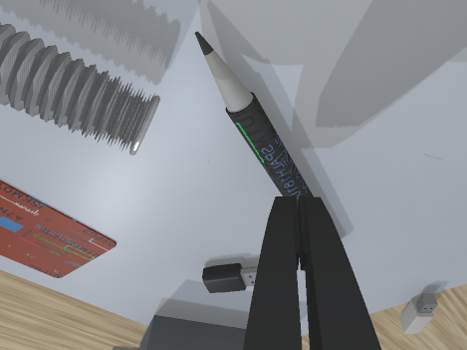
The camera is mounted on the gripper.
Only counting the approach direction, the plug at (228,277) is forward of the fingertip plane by 1.0 cm.
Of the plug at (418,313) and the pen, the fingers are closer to the pen.
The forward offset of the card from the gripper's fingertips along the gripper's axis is 1.7 cm.
